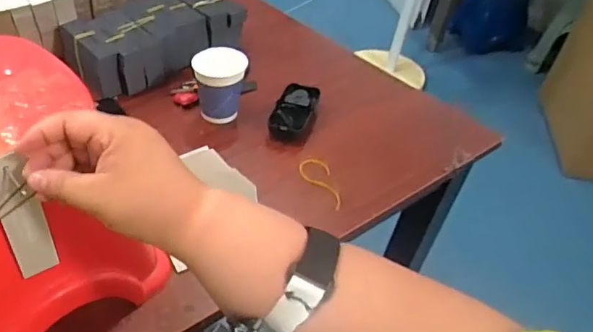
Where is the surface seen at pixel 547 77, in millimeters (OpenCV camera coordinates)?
(1002, -364, 2477)

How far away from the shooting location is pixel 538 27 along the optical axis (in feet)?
8.588

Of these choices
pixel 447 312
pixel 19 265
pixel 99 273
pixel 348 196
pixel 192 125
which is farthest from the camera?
pixel 192 125

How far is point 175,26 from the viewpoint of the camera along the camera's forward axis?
2.657 feet

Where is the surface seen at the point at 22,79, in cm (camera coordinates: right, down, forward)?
(-24.4, -7.8, 44.3)

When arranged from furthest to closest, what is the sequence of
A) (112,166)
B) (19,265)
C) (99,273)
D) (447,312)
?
(99,273) > (19,265) > (447,312) > (112,166)

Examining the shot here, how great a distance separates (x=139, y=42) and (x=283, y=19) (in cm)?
30.8

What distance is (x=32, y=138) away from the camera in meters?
0.329

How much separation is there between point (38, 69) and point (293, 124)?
0.403 m

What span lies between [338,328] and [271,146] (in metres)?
0.444

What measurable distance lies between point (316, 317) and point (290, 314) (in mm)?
16

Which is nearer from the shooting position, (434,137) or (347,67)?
(434,137)

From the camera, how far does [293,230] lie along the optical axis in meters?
0.360

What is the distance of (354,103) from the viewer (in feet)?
2.625

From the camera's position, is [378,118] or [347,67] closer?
[378,118]

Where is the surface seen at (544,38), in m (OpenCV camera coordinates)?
(1.010, -0.534, 2.535)

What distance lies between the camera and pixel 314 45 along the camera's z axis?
0.938 m

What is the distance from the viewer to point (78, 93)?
43.6 cm

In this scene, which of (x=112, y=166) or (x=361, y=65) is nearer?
(x=112, y=166)

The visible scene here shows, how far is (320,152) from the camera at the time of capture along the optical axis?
758 mm

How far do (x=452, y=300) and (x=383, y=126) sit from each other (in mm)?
431

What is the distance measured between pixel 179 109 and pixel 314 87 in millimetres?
206

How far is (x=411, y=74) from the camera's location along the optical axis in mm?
2410
